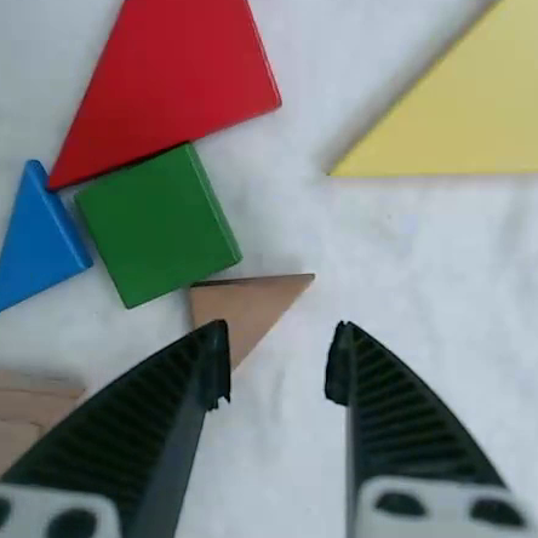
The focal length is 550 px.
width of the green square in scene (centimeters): 4
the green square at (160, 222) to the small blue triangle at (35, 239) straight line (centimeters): 4
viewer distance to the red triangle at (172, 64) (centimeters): 15
